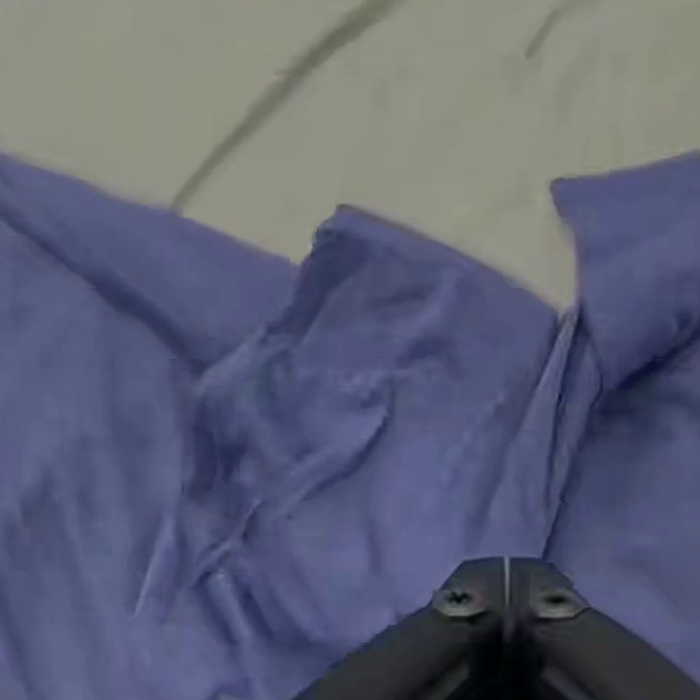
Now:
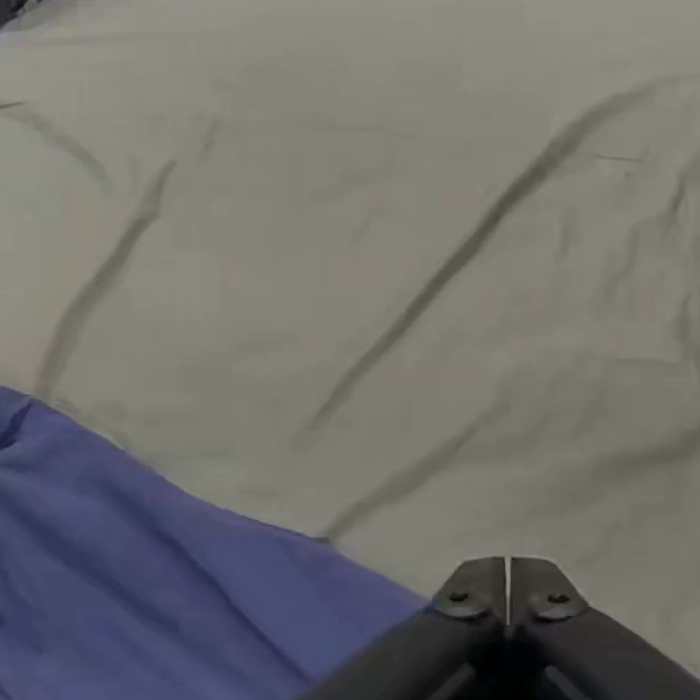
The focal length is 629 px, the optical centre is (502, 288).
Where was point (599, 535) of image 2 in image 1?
[372, 494]
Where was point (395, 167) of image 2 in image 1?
[208, 29]
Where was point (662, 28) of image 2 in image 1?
out of view
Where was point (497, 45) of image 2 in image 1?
out of view
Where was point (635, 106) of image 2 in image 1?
out of view
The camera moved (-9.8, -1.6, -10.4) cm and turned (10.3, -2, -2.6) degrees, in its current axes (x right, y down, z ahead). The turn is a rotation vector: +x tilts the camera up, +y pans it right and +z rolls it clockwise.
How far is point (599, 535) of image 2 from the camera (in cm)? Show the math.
Same point in image 1: (372, 494)
Lens distortion: too large to triangulate
Estimated depth ≈ 31.6 cm
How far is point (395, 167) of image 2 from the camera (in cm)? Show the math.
Same point in image 1: (208, 29)
Lens distortion: too large to triangulate
Estimated depth ≈ 53.8 cm
